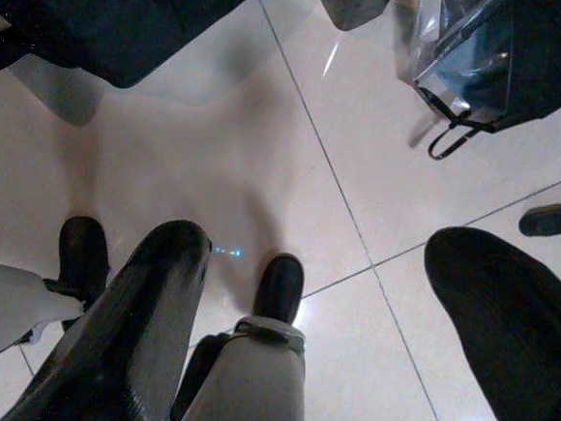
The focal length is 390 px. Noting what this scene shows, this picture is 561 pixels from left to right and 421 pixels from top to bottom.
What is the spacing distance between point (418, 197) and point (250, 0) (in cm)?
41.8

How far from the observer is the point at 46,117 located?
622 mm

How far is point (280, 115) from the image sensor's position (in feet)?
2.041

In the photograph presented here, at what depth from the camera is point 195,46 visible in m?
0.626

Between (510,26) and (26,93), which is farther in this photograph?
(26,93)

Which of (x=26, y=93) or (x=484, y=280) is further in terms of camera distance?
(x=26, y=93)

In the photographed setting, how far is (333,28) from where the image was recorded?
630mm

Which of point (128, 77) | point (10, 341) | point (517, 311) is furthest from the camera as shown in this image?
point (128, 77)

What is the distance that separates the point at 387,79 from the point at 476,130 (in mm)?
158

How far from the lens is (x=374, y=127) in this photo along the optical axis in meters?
0.623

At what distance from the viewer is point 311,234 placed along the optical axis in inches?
25.09

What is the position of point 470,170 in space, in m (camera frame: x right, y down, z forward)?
(0.313, -0.065, 0.633)

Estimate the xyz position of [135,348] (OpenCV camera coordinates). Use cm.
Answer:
(-2.3, 2.2, 6.2)

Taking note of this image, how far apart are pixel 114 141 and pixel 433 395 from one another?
675 millimetres

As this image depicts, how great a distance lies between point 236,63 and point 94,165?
280 mm

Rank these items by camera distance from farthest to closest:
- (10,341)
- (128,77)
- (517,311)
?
1. (128,77)
2. (10,341)
3. (517,311)

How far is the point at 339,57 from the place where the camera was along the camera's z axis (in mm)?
632

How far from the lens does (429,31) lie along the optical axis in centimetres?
54.1

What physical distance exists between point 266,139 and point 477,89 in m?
0.315

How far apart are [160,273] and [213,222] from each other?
1.850 ft

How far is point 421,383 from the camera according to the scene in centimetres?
65.2

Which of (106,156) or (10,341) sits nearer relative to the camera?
(10,341)

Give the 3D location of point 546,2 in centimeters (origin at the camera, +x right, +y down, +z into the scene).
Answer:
(30.3, -23.6, 43.5)
